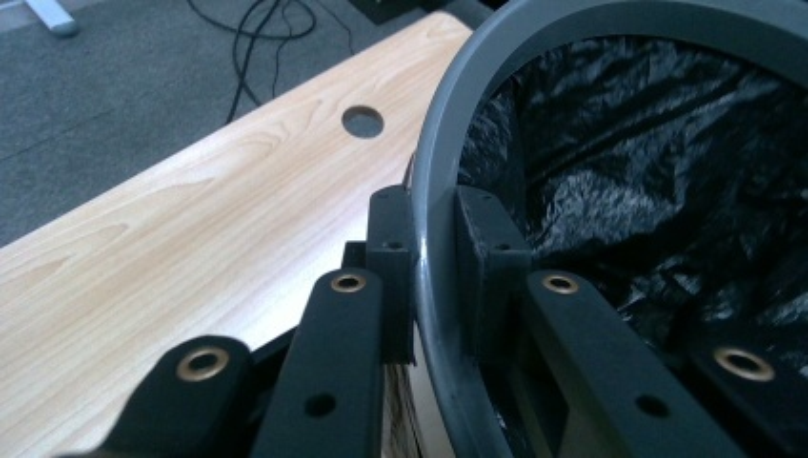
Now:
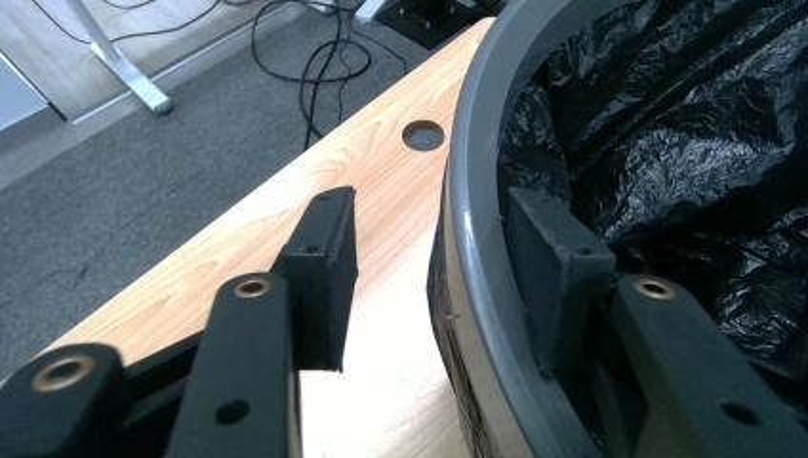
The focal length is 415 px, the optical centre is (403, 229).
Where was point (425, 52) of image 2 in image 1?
[372, 27]
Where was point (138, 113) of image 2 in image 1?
[30, 29]
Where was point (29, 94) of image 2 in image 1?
out of view
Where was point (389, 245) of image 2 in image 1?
[317, 228]
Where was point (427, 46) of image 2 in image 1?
[376, 21]
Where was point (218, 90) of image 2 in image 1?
[137, 23]
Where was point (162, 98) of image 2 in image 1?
[65, 17]
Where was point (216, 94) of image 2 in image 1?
[134, 27]
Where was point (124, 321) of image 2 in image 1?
[7, 280]
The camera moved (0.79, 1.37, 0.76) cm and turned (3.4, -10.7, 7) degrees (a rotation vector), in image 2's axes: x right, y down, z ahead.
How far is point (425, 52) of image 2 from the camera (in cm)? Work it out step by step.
Same point in image 1: (372, 27)
Lens distortion: small
Without the rotation = (372, 27) rotated by (-3.4, 10.7, -7) degrees = (427, 57)
Disparity in y = 57 − 52 = 5 px, too small to triangulate
Estimated depth ≈ 155.6 cm
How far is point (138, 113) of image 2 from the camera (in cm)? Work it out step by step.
Same point in image 1: (30, 29)
Lens distortion: small
Without the rotation = (30, 29) rotated by (-3.4, 10.7, -7) degrees = (141, 118)
Disparity in y = 118 − 113 = 5 px, too small to triangulate
Estimated depth ≈ 140.9 cm
